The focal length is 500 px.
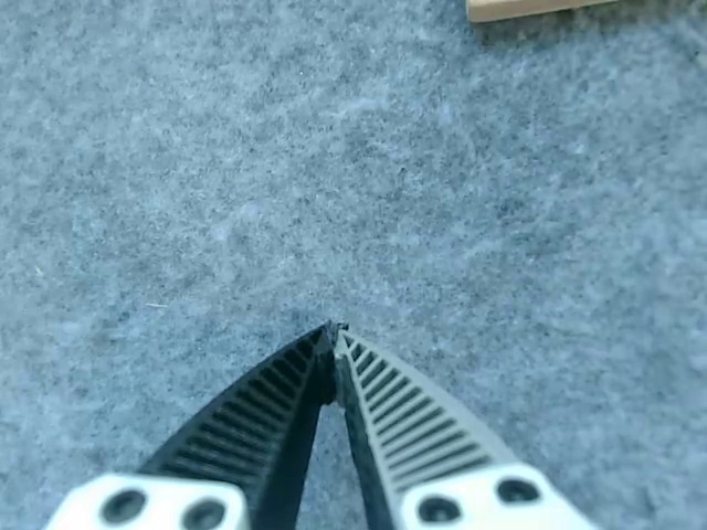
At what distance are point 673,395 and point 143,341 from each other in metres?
0.14

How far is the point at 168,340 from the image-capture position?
14.4 cm

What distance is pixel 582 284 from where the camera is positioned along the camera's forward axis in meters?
0.12

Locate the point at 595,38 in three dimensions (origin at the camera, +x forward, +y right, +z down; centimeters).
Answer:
(12.4, 6.0, -5.6)

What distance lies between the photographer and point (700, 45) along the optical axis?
11.9 cm

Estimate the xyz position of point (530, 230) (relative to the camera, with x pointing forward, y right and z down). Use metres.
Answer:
(0.125, 0.044, -0.009)

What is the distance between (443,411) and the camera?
0.09 metres

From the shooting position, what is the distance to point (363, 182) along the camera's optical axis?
0.13 m

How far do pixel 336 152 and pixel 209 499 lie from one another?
0.302 ft

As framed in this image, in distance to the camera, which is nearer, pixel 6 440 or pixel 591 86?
pixel 591 86

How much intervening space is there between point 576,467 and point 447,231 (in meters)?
0.06

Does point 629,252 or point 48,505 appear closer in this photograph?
point 629,252

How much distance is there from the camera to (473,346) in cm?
12.7

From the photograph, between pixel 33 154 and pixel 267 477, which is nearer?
pixel 267 477

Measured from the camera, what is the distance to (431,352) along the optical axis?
12.9 cm

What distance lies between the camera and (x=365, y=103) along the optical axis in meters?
0.14

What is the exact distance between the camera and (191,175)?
14.4cm

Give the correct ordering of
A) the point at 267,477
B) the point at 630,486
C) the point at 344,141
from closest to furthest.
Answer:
the point at 267,477 → the point at 630,486 → the point at 344,141

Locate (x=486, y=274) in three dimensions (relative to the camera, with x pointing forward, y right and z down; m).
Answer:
(0.127, 0.034, 0.002)

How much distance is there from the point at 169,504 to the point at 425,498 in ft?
0.12

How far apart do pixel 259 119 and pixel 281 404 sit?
8.1cm

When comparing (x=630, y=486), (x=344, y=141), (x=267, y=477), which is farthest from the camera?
(x=344, y=141)

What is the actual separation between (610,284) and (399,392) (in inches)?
2.30
